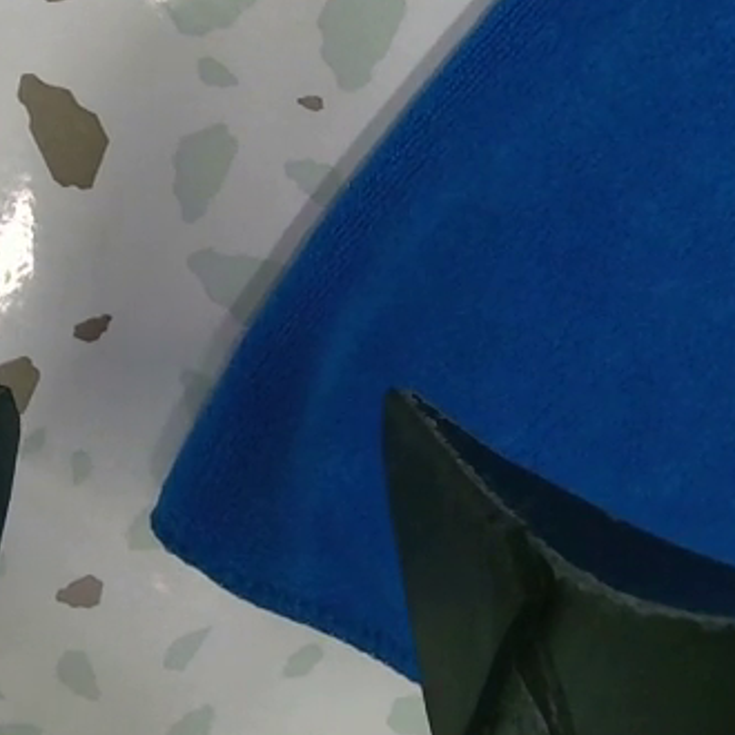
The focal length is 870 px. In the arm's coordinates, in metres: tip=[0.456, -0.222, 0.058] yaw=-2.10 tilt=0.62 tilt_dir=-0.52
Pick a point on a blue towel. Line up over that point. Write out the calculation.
Blue towel: at (638, 241)
Where the gripper would land: (204, 329)
Error right in the image: about 0.092 m
Error up in the image: about 0.021 m
Image right, in the arm's axes = (cos(yaw), sin(yaw)) = (cos(-2.10), sin(-2.10)) = (-0.505, -0.863)
Image up, in the arm's axes = (-sin(yaw), cos(yaw)) = (0.863, -0.505)
Move = error right * image right + error up * image up = 0.092 * (-0.505, -0.863) + 0.021 * (0.863, -0.505) = (-0.028, -0.090) m
Target = tip + move = (0.456, -0.222) + (-0.028, -0.090) = (0.428, -0.312) m
Length of the move = sqrt((-0.028)^2 + (-0.090)^2) = 0.094 m
Lined up already (within 0.02 m)? 0.094 >= 0.02, so no
